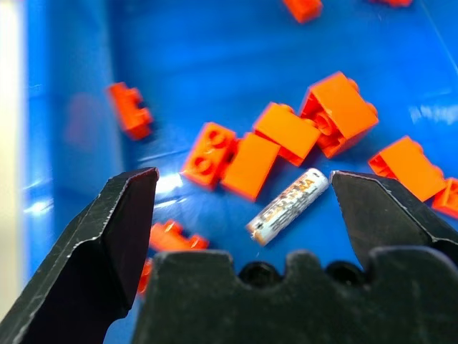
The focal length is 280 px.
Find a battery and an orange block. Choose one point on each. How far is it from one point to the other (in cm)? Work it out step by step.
Battery: pixel (285, 208), depth ~ 13.5 cm
Orange block: pixel (403, 161), depth ~ 13.9 cm
Difference in the image plane ~ 6.4 cm
Depth difference = 13.9 - 13.5 = 0.4 cm
Distance = sqrt(difference in the image plane**2 + depth difference**2) = sqrt(6.4**2 + 0.4**2) = 6.4 cm
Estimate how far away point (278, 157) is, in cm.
15.5
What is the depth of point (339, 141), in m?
0.136
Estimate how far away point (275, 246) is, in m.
0.142
